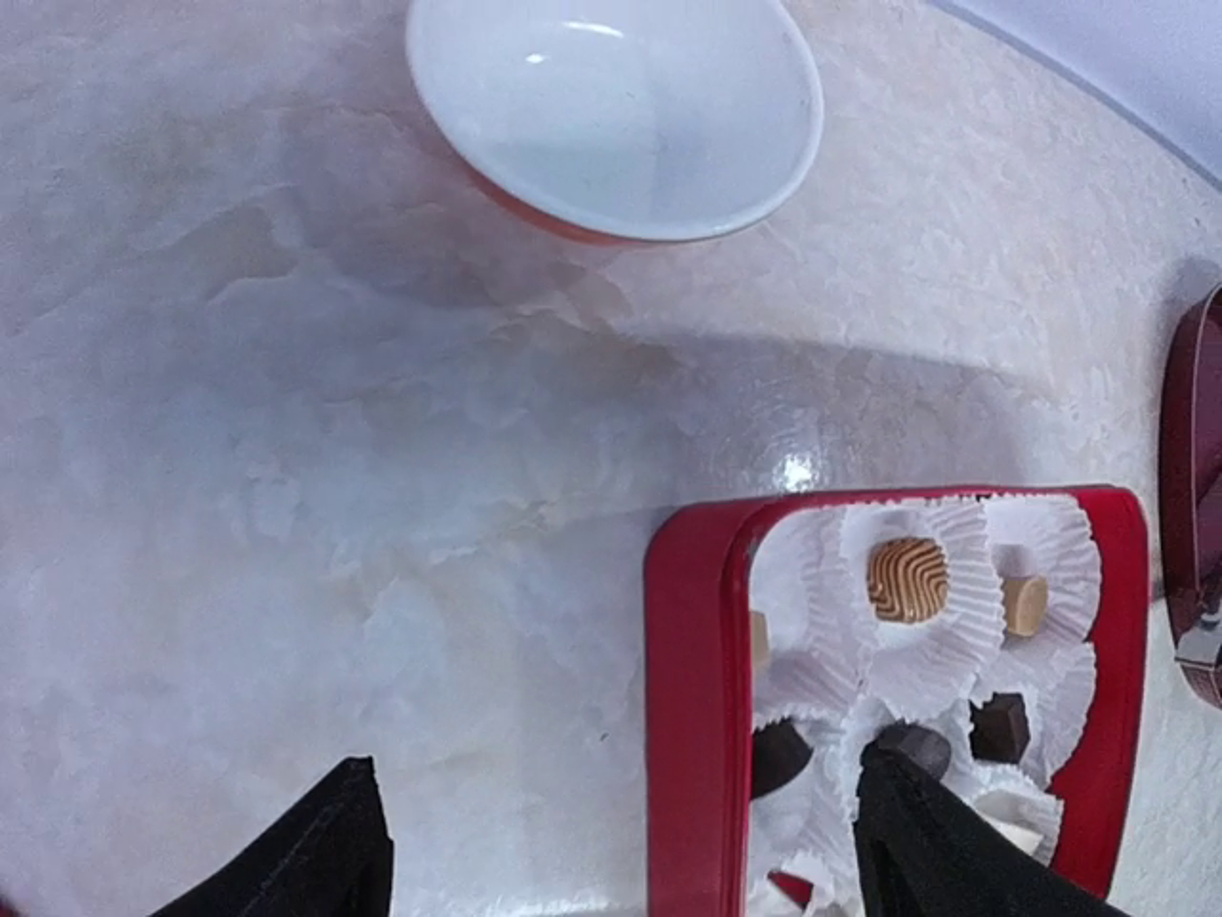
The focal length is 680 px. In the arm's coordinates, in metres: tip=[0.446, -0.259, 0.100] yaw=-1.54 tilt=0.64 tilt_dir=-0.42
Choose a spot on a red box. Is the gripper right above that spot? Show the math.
Red box: at (697, 629)
Where the gripper would land: (516, 674)
Offset right in the picture ~ 0.039 m
Offset up in the picture ~ 0.016 m
Picture right, in the arm's axes = (cos(yaw), sin(yaw)) = (cos(-1.54), sin(-1.54)) = (0.031, -1.000)
Picture up, in the arm's axes = (-sin(yaw), cos(yaw)) = (1.000, 0.031)
Move = offset right * picture right + offset up * picture up = 0.039 * (0.031, -1.000) + 0.016 * (1.000, 0.031) = (0.017, -0.039) m
New position = tip + move = (0.446, -0.259) + (0.017, -0.039) = (0.463, -0.298) m
Distance to move = sqrt(0.017**2 + (-0.039)**2) = 0.043 m
Lined up (within 0.02 m)? 0.043 >= 0.02, so no
